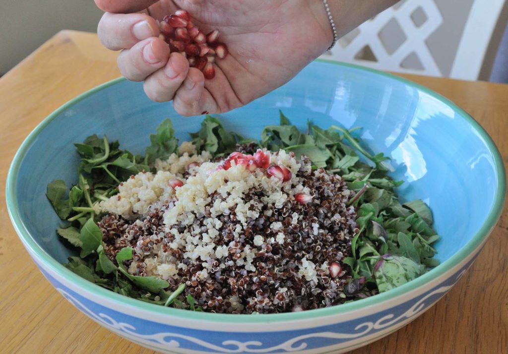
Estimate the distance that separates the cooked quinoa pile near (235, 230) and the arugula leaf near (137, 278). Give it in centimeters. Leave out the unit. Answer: 7
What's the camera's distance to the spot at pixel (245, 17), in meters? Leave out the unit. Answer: 0.56
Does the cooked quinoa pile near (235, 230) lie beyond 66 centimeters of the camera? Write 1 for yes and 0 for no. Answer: 0
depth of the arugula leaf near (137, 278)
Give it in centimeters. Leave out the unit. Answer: 46
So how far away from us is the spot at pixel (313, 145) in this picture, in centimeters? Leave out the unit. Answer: 59
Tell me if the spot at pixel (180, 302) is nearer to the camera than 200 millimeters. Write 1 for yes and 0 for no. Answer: 0
